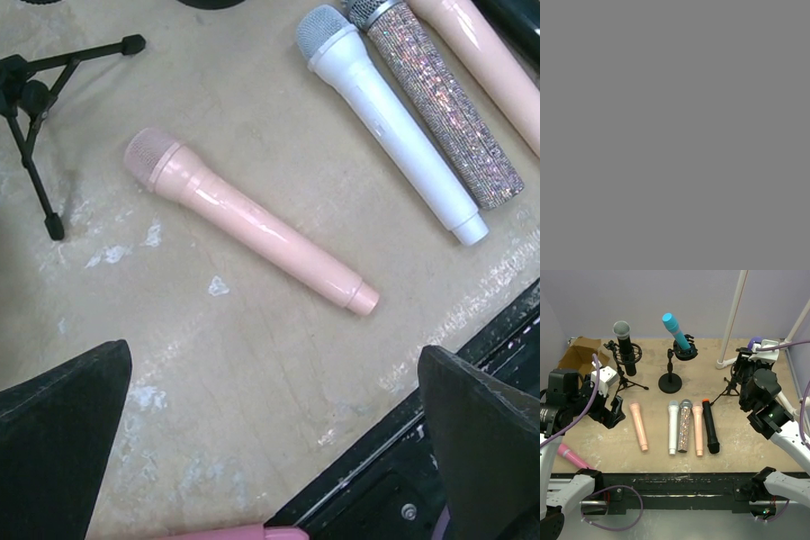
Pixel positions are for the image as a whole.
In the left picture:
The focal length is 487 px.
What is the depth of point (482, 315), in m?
0.433
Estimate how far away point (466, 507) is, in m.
0.107
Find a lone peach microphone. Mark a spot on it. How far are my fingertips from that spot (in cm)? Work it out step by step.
Where the fingertips would meet: pixel (273, 352), depth ≈ 14.8 cm
Lone peach microphone: pixel (248, 220), depth ≈ 38.4 cm
Ahead = object depth - fingertip depth = 38.4 - 14.8 = 23.6 cm
Right of the fingertips ≈ -3.2 cm
Down from the fingertips ≈ -6.6 cm
Total distance = √(ahead² + right² + down²) = √(23.6² + (-3.2)² + (-6.6)²) = 24.7 cm
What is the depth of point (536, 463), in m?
0.077
